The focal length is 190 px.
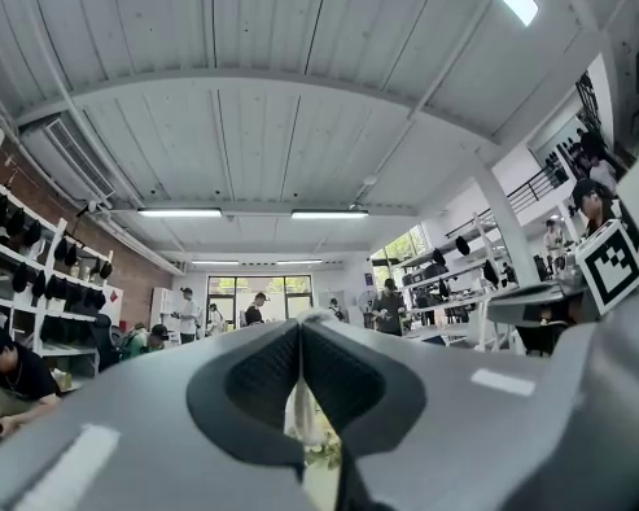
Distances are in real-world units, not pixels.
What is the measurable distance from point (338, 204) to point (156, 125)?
2871 millimetres

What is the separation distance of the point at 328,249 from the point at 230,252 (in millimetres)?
2452

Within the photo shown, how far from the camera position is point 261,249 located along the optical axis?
4.626 m

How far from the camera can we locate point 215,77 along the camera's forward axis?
36.55 inches

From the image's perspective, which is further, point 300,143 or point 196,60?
point 300,143

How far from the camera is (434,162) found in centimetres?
250.6

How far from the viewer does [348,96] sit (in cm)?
127.3

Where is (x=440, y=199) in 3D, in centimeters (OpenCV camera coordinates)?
(222.2, -96.0, 320.4)

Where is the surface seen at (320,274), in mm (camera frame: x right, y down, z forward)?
(37, 515, 5348)

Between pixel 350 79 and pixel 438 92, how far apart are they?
968 millimetres

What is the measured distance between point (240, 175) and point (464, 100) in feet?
9.447

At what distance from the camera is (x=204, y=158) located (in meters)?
1.900

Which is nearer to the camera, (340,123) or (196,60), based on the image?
(196,60)

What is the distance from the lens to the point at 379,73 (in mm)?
1236

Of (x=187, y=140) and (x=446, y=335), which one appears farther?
(x=446, y=335)

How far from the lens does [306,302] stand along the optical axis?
16.954ft

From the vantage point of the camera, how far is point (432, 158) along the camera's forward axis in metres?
2.425

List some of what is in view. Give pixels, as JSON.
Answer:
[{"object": "pale cord", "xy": [297, 413]}]
